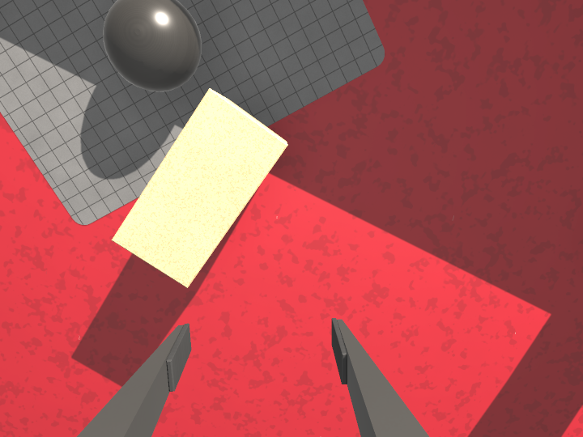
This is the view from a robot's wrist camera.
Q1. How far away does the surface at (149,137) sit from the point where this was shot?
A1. Approximately 13.0 in.

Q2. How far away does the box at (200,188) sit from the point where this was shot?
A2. Approximately 9.7 in.

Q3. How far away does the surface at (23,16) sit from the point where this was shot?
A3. Approximately 12.1 in.

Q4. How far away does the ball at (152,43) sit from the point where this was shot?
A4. Approximately 10.0 in.

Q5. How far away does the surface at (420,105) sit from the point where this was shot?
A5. Approximately 13.0 in.

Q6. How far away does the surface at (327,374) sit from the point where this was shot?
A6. Approximately 15.1 in.

